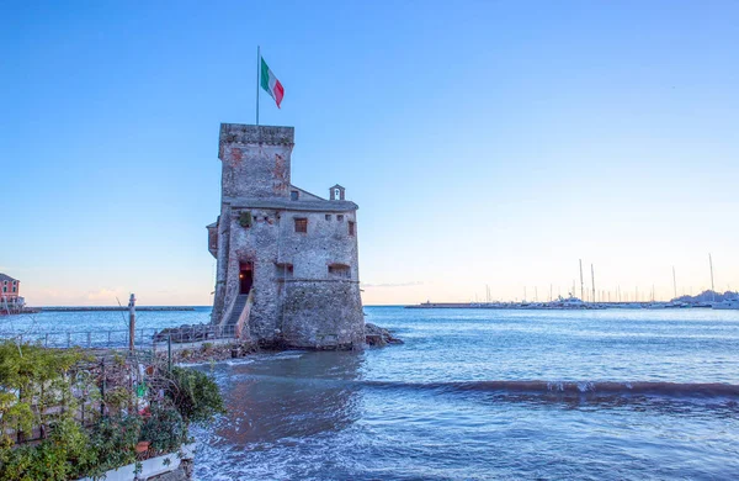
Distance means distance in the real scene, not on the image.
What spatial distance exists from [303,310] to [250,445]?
18.5 metres

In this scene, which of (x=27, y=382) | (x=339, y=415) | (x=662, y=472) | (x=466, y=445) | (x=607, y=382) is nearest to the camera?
(x=27, y=382)

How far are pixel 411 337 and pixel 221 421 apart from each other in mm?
40609

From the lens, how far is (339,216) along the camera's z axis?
104 feet

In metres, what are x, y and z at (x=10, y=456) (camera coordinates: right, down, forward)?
(-5.08, 3.06, 6.51)

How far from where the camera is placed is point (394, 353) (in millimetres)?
33969

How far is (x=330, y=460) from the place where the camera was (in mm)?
10773

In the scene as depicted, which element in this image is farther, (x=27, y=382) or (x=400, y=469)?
(x=400, y=469)

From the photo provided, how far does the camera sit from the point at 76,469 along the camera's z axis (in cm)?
698

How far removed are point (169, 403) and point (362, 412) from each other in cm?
803

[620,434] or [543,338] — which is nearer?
[620,434]

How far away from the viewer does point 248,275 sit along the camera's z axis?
33.8m

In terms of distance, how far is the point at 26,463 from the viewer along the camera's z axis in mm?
6508

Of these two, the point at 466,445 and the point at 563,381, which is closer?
the point at 466,445

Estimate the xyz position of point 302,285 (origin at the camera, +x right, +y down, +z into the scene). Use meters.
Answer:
(-4.44, 2.97, 30.47)

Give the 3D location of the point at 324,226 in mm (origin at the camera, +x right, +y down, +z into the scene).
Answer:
(-3061, -964, 31359)

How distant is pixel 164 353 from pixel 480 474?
56.3 ft

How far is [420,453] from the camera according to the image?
37.5ft

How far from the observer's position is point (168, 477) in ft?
27.3

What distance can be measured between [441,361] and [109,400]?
24.1m

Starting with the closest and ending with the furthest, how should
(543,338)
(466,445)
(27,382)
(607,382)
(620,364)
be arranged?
(27,382), (466,445), (607,382), (620,364), (543,338)

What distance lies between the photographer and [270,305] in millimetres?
30062

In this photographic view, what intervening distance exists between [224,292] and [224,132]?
10749 mm
